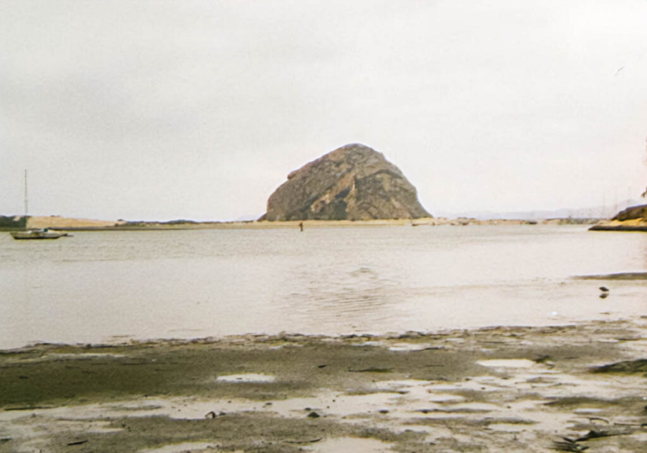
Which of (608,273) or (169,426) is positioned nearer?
(169,426)

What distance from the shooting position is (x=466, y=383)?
346 inches

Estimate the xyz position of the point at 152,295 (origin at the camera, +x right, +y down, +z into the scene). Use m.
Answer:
(-7.36, 2.96, 25.80)

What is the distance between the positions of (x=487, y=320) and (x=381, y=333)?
380 cm

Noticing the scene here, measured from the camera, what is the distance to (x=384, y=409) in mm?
7477

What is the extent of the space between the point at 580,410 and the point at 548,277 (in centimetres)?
2501

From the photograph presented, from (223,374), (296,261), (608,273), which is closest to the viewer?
(223,374)

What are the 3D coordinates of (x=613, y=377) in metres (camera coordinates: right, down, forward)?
(4.34, 2.26, 8.98)

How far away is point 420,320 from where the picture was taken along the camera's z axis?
16.8 metres

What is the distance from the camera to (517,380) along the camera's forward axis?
8898 millimetres

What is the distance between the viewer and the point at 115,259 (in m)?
58.5

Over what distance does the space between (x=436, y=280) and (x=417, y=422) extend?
2416 cm

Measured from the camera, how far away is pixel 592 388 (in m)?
8.34

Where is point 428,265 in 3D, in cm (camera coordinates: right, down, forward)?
(751, 275, 4278)

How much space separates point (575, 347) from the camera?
37.8 feet

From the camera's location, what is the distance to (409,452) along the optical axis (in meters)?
5.89

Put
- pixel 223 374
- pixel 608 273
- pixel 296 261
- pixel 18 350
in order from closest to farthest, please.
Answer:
pixel 223 374 < pixel 18 350 < pixel 608 273 < pixel 296 261

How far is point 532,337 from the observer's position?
1293 cm

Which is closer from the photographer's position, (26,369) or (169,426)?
(169,426)

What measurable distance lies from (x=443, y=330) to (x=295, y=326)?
13.2ft

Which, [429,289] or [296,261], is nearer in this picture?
[429,289]

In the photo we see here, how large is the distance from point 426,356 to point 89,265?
44.0 meters

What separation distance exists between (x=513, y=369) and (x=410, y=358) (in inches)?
73.6
